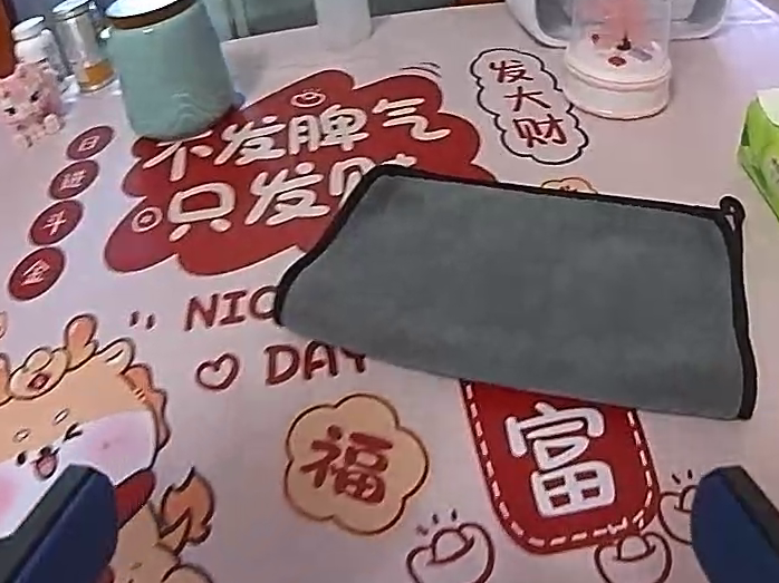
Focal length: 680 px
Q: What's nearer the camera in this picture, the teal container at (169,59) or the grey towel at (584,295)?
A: the grey towel
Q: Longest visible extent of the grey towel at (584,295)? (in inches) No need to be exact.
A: 12in
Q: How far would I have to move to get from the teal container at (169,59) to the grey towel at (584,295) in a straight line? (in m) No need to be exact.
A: 0.43m
